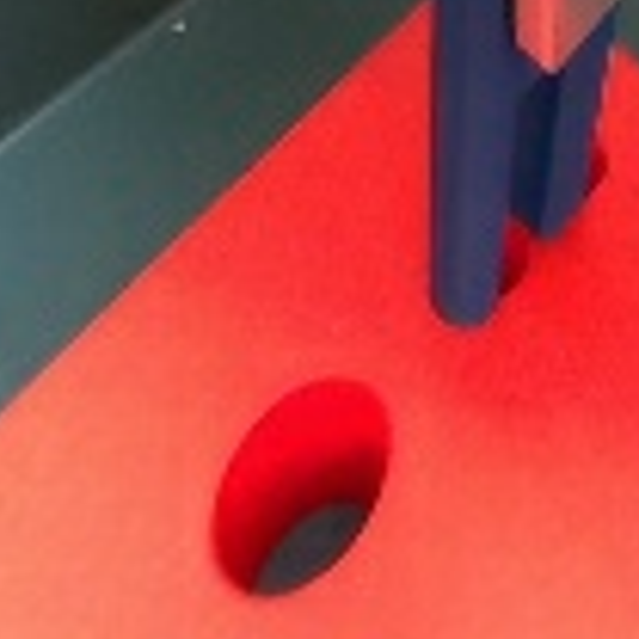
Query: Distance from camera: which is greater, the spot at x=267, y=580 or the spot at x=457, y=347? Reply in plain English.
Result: Out of the spot at x=267, y=580 and the spot at x=457, y=347, the one further from the camera is the spot at x=267, y=580.
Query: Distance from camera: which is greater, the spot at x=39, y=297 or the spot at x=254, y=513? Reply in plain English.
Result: Out of the spot at x=39, y=297 and the spot at x=254, y=513, the one further from the camera is the spot at x=39, y=297.
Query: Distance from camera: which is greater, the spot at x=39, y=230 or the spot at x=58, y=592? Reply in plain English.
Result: Out of the spot at x=39, y=230 and the spot at x=58, y=592, the one further from the camera is the spot at x=39, y=230.
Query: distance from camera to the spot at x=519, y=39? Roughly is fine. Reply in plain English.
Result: The spot at x=519, y=39 is at a depth of 14cm.
